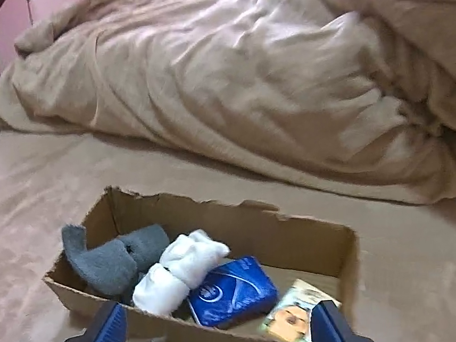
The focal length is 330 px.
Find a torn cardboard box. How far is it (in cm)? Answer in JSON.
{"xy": [224, 341], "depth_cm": 22.0}
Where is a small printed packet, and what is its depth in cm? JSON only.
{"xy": [293, 317], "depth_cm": 25.4}
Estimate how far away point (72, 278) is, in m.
0.281
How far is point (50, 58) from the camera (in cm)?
54.6
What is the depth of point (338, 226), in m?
0.281
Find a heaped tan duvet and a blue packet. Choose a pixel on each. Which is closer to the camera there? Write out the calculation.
Heaped tan duvet: at (330, 83), depth ~ 35.7 cm
Blue packet: at (234, 298), depth ~ 27.7 cm
Compare the depths: 27.7 < 35.7
Answer: blue packet
